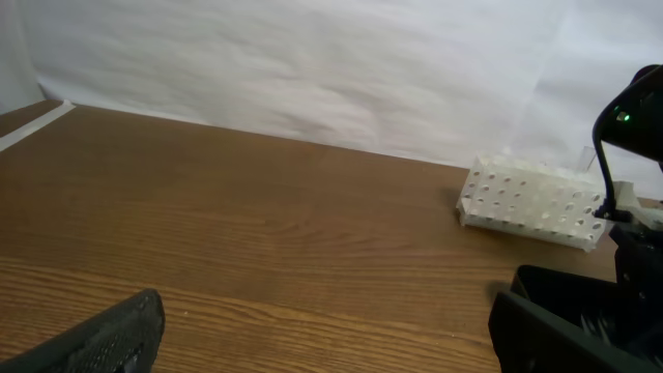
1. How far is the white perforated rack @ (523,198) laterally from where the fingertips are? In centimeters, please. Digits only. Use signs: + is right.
24.8
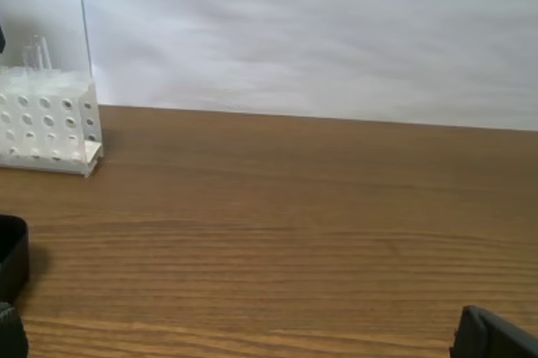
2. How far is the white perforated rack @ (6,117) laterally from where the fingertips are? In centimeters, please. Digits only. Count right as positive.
-23.6
